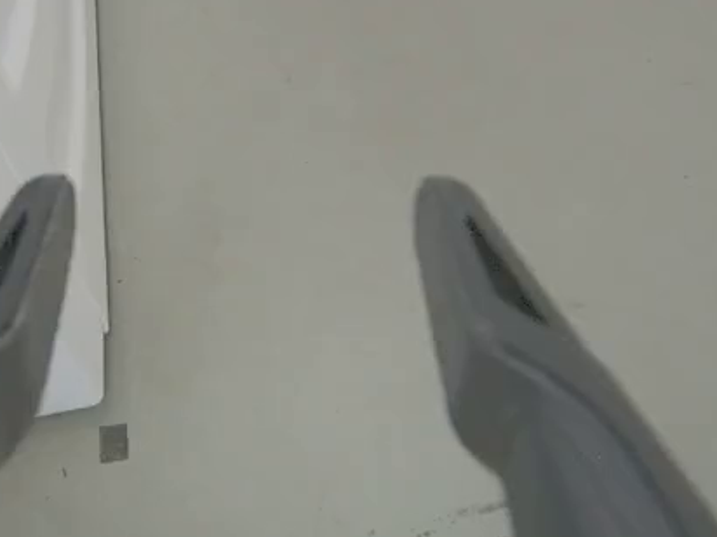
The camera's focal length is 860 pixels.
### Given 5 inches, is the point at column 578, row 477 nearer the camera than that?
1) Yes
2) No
1

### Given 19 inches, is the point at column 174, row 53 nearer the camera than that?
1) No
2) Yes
1

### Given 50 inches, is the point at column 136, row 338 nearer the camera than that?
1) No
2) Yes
2

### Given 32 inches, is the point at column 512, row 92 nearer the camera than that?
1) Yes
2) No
1

